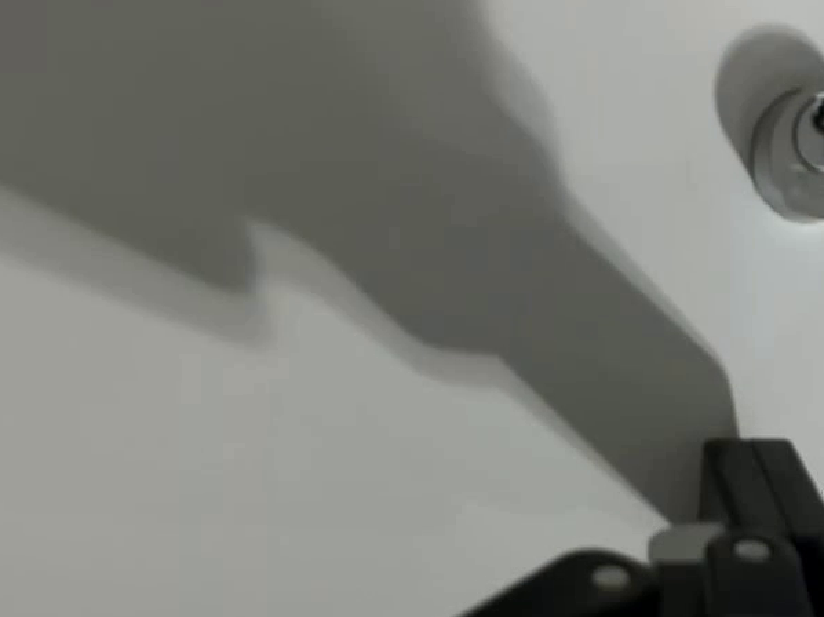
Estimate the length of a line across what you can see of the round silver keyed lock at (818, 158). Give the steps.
Real size ≈ 2.3 cm
Opposite edges: (818, 86), (818, 219)
Size in pixels = 219 - 86 = 133 px
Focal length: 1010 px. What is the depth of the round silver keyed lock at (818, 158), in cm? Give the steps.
Depth = focal length × real size / size in pixels = 1010 × 2.3 / 133 = 17.5 cm
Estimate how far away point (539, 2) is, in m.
0.169
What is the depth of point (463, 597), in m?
0.182
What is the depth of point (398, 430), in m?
0.174
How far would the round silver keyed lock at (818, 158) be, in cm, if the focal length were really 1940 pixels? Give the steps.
Depth = focal length × real size / size in pixels = 1940 × 2.3 / 133 = 33.5 cm
